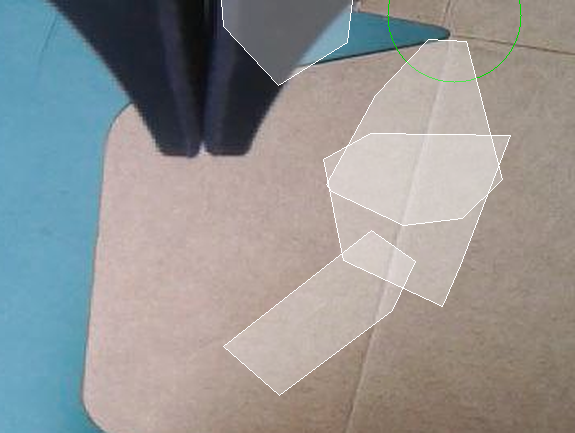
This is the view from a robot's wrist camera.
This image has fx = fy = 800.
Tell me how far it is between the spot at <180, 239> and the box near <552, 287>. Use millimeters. 127 mm
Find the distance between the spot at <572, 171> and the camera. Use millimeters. 266 mm
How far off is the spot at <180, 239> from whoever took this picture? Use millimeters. 259 mm
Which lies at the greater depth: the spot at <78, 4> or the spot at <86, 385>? the spot at <86, 385>
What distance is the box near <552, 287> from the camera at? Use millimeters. 281 mm
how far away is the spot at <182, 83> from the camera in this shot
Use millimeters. 97 mm
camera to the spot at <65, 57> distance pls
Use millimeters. 238 mm
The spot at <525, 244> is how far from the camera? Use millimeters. 275 mm
